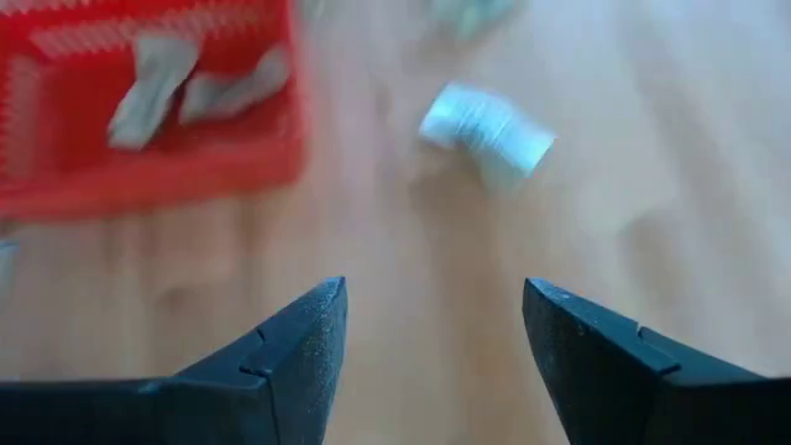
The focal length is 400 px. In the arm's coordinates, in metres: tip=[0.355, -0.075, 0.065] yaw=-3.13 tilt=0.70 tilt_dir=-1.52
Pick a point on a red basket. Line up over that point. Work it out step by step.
Red basket: at (69, 178)
Where the gripper would land: (429, 320)
Gap right in the image ≈ -0.128 m
Gap up in the image ≈ 0.042 m
Image right, in the arm's axes = (cos(yaw), sin(yaw)) = (cos(-3.13), sin(-3.13)) = (-1.000, -0.012)
Image up, in the arm's axes = (-sin(yaw), cos(yaw)) = (0.012, -1.000)
Move = gap right × image right + gap up × image up = -0.128 × (-1.000, -0.012) + 0.042 × (0.012, -1.000) = (0.129, -0.040) m
Goal = tip + move = (0.355, -0.075) + (0.129, -0.040) = (0.484, -0.115) m
Distance to move = √(0.129² + (-0.040)²) = 0.135 m
Lined up already (within 0.02 m)? 0.135 ≥ 0.02, so no
